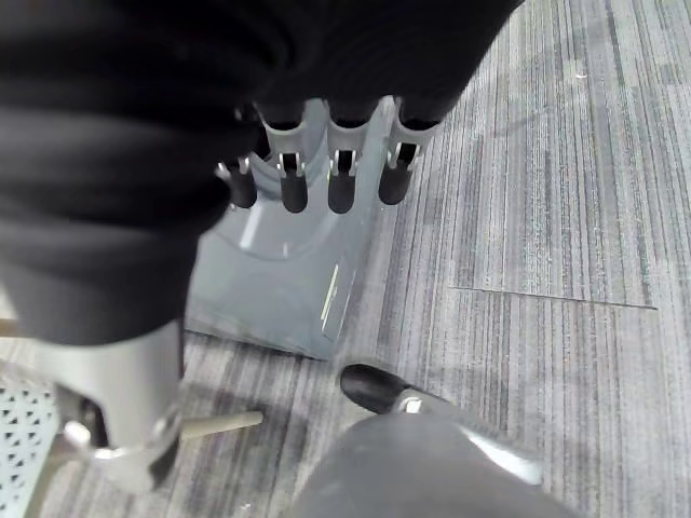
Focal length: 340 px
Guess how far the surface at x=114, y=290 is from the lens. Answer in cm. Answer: roughly 6.0 cm
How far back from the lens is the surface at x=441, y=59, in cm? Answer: roughly 7.3 cm
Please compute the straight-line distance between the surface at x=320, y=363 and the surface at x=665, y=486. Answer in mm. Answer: roughly 524 mm
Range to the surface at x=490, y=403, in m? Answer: roughly 0.525 m
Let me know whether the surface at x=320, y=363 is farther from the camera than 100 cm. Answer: no
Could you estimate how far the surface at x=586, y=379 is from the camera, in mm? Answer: roughly 503 mm
